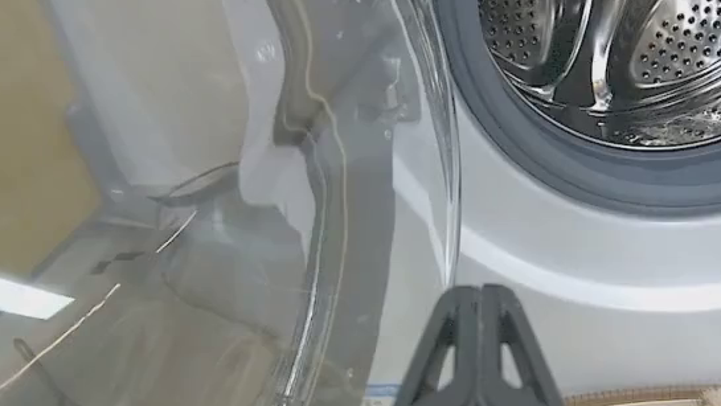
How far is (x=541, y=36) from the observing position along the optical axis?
0.78 meters

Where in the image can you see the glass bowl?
(179, 270)

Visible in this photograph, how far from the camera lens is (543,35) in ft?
2.55

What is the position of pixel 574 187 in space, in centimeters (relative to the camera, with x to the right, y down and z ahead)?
(15.7, -1.3, 46.7)

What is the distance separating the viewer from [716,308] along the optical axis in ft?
1.55

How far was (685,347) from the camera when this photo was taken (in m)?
0.50

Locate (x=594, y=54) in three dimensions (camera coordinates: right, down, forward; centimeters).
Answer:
(28.7, -18.6, 78.7)

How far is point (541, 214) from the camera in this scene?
487 millimetres

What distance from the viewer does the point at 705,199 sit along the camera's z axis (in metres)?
0.45

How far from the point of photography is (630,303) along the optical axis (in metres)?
0.49

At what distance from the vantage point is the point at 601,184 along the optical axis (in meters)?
0.46
